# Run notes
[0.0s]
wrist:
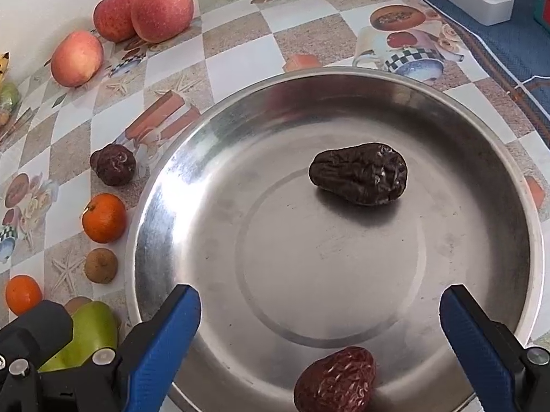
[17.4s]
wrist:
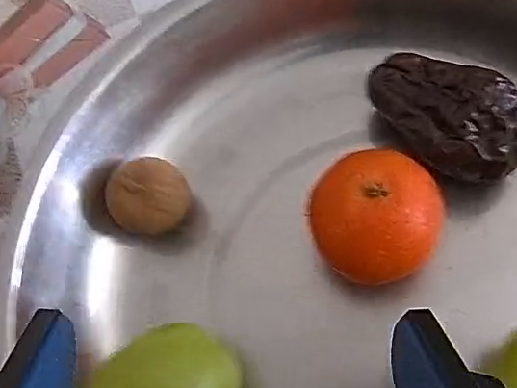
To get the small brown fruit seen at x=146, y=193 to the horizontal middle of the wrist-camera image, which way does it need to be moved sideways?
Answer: right
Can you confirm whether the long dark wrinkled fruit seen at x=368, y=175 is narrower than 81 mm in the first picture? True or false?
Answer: true
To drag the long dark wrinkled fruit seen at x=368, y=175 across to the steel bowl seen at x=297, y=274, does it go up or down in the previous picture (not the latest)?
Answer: down
